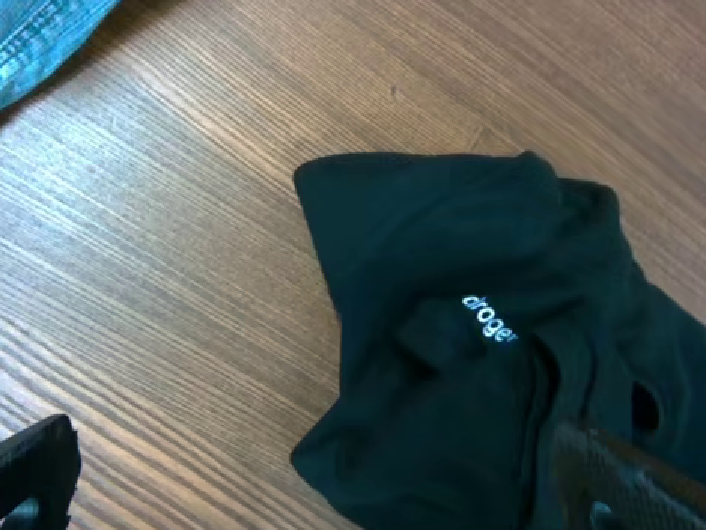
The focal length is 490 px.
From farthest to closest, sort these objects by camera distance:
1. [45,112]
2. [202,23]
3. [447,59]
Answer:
[447,59] > [202,23] > [45,112]

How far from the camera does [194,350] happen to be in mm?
229

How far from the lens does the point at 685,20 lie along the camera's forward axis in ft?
1.072

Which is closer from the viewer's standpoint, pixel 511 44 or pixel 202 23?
pixel 202 23

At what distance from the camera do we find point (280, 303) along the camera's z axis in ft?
0.794

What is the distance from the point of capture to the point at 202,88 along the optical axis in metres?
0.240

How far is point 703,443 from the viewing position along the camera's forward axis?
11.02 inches

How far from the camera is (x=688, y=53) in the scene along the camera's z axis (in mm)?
325

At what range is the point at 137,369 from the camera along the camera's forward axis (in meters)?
0.221

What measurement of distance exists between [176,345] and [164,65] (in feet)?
0.452

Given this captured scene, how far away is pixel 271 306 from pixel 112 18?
16.1 centimetres

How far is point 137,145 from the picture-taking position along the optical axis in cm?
22.9

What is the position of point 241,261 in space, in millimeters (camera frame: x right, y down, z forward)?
(-55, -2, 238)

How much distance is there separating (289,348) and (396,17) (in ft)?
0.622

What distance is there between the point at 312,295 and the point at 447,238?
0.072 metres

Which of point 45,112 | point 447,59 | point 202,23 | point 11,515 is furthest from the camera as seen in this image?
point 447,59

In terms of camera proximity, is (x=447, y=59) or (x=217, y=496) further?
(x=447, y=59)

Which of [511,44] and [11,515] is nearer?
[11,515]

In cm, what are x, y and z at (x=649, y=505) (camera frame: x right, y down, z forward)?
(4.2, 3.4, 7.2)

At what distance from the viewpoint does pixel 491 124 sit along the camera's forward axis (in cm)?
28.3

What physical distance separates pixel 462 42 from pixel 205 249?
0.185 meters

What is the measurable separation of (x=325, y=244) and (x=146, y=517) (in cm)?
15.2

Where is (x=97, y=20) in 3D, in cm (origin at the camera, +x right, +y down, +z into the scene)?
(-11.5, -11.0, 21.1)
